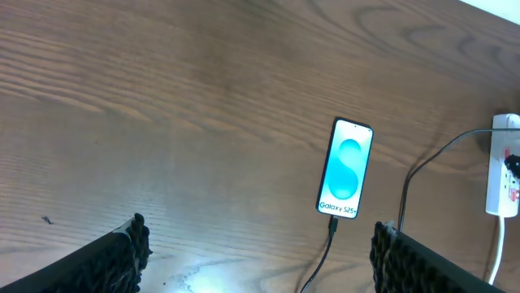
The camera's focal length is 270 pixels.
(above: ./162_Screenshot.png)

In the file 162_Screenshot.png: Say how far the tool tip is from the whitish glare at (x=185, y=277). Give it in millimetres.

339

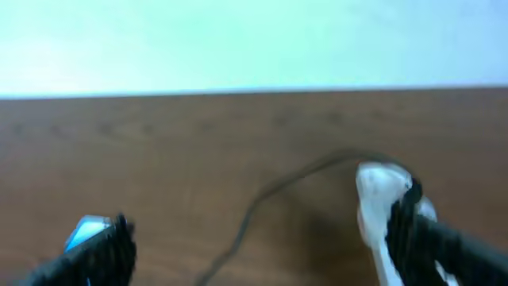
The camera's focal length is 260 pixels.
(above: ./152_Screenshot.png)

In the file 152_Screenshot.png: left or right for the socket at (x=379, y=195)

right

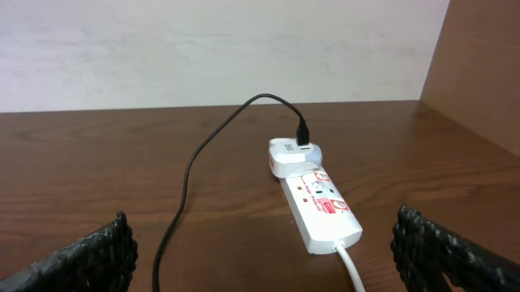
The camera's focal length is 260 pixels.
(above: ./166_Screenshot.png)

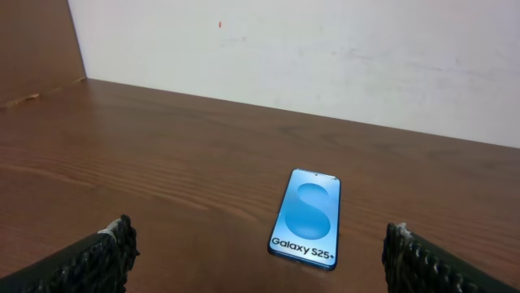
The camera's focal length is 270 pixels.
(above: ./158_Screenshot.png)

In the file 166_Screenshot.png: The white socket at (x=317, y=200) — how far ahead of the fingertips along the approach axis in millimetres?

188

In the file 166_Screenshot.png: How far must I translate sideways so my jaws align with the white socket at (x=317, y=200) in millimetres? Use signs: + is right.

70

